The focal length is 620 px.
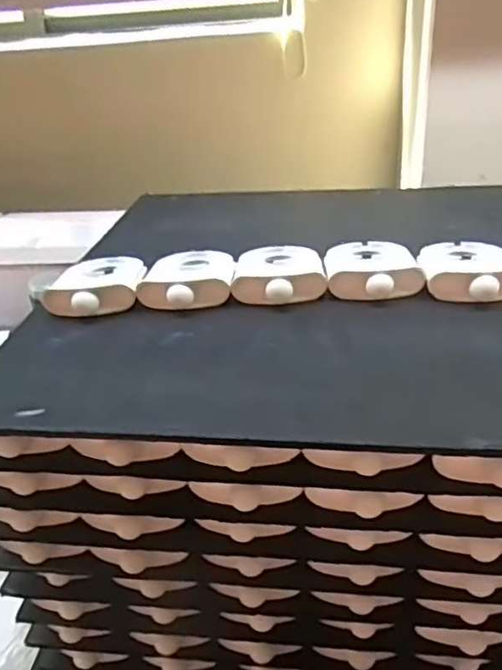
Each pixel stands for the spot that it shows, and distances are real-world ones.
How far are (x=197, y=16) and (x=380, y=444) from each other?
163.9 cm

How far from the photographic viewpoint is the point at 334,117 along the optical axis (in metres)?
1.632

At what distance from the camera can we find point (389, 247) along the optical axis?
0.423 meters

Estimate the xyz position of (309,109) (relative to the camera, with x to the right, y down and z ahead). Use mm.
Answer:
(149, -570, 1624)

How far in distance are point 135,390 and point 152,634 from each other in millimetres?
170

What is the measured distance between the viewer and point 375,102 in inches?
62.75

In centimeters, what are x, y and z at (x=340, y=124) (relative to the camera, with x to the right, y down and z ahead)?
(23.1, -53.8, 164.0)

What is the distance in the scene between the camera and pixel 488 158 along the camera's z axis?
4.065 feet

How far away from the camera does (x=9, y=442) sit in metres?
0.312

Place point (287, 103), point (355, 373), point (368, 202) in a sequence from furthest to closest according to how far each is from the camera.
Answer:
point (287, 103), point (368, 202), point (355, 373)

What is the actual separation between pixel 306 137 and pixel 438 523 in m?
1.493

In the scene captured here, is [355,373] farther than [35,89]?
No

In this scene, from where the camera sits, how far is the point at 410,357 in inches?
12.72

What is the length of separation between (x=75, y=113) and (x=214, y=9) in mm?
581

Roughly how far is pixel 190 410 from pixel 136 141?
1.879 metres

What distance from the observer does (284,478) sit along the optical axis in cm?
29.1

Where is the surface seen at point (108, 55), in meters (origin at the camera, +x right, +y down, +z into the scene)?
(-0.405, -0.793, 1.829)

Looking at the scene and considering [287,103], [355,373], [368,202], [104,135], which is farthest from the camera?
[104,135]

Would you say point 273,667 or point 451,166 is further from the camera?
point 451,166

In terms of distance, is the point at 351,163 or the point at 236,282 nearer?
the point at 236,282

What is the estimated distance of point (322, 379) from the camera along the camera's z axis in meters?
0.310

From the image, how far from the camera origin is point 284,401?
0.979 feet

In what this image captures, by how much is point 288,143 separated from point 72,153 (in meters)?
0.777
